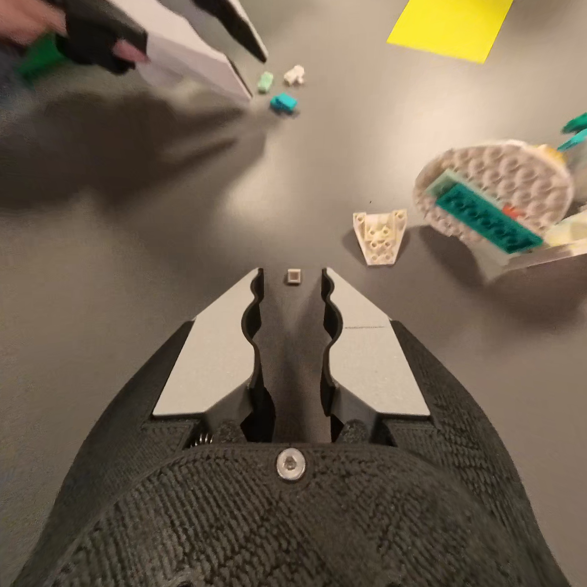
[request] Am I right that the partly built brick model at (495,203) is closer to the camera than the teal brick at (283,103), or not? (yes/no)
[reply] Yes.
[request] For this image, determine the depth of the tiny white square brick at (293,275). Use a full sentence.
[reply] From the viewpoint of this photo, the tiny white square brick at (293,275) is 15.7 cm away.
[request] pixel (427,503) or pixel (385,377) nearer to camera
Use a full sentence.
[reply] Of pixel (427,503) and pixel (385,377), the lower depth value goes to pixel (427,503).
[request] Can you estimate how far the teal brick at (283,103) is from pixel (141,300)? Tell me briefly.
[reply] Straight-line distance, pixel (141,300) to the teal brick at (283,103): 17.9 cm.
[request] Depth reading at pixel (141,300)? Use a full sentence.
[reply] The depth of pixel (141,300) is 16.4 cm.
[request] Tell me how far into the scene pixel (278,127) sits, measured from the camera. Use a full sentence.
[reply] The z-distance from the camera to pixel (278,127) is 19.1 cm.
